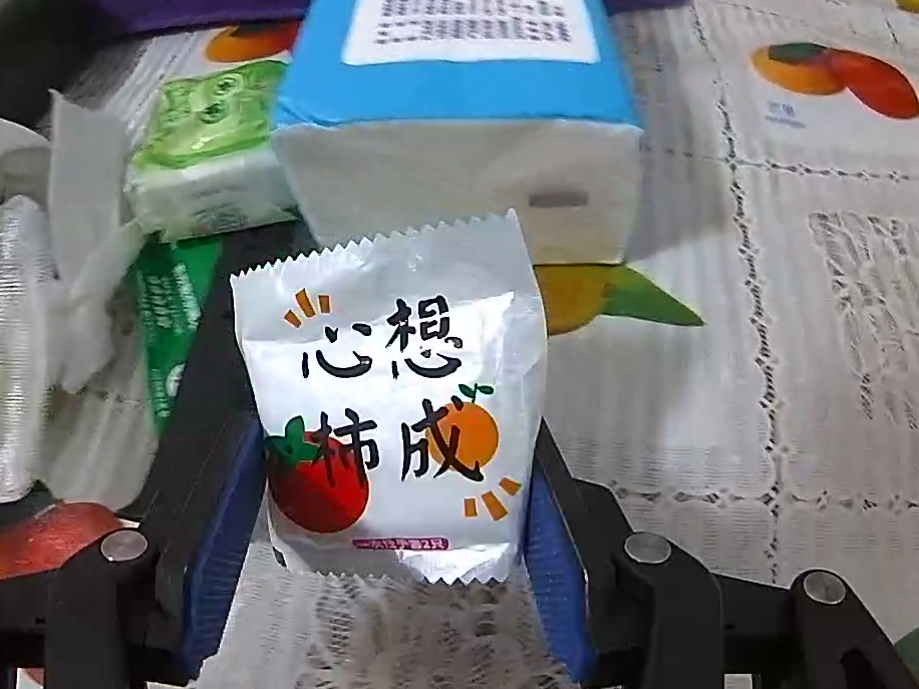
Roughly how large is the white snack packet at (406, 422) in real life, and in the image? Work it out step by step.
Physical span: about 6.1 cm
Endpoints: (375, 237), (433, 580)
Apparent span = sqrt((433 - 375)^2 + (580 - 237)^2) = 348 px
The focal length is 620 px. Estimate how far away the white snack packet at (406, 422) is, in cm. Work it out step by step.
Distance from the camera = focal length * physical span / apparent span = 620 * 6.1 / 348 = 10.9 cm
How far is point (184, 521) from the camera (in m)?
0.08
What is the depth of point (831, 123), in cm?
18.9
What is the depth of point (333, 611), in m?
0.12
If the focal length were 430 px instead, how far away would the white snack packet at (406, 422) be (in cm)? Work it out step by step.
Distance from the camera = focal length * physical span / apparent span = 430 * 6.1 / 348 = 7.5 cm
